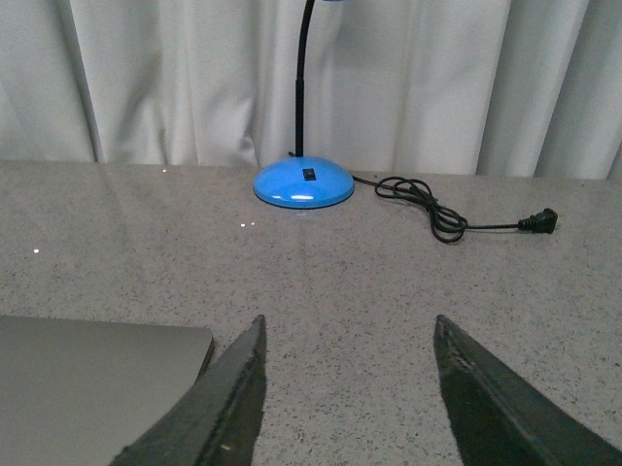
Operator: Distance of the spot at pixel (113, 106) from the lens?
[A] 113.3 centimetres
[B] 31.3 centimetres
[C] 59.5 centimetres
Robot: [C]
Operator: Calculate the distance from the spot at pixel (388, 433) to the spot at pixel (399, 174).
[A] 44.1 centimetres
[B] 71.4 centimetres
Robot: [A]
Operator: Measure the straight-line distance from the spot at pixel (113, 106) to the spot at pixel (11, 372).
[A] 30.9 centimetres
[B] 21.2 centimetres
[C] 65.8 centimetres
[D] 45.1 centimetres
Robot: [D]
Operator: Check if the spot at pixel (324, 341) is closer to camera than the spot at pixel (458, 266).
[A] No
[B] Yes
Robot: [B]
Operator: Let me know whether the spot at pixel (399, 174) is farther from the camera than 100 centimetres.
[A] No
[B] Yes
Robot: [A]
